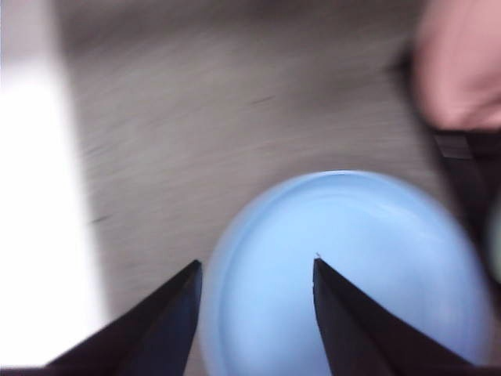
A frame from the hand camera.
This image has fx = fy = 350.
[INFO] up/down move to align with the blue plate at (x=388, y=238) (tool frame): Down: 0.067 m
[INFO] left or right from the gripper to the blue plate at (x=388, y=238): Right
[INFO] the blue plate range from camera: 0.280 m
